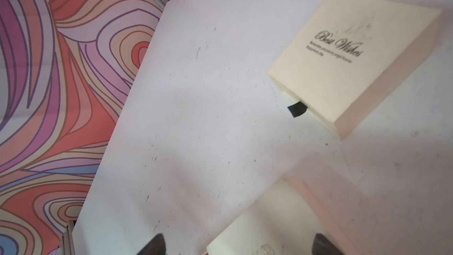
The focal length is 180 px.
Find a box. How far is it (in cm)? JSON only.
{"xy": [364, 41], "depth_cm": 12.0}
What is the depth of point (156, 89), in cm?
40.9
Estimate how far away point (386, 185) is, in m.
0.12
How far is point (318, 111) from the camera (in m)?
0.13
